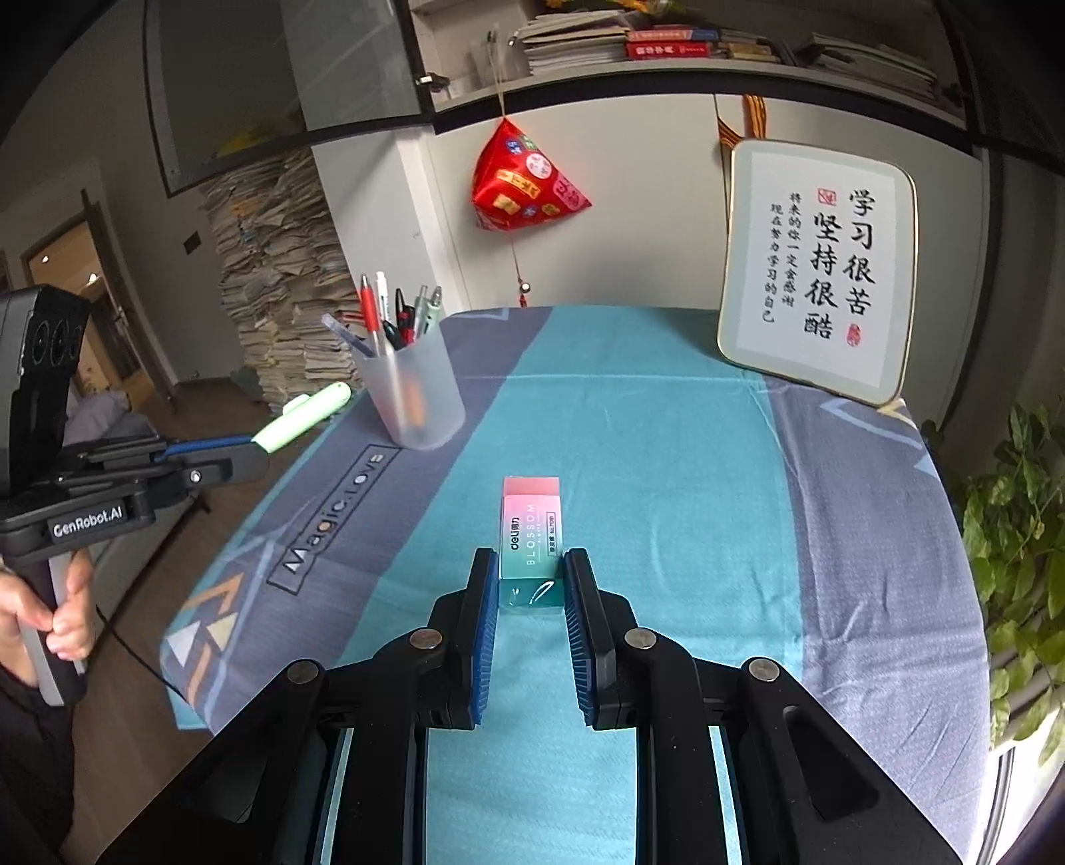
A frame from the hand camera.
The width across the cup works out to 0.071 metres.
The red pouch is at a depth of 0.510 metres.
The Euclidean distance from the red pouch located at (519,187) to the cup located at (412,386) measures 0.400 metres.
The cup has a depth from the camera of 0.307 metres.
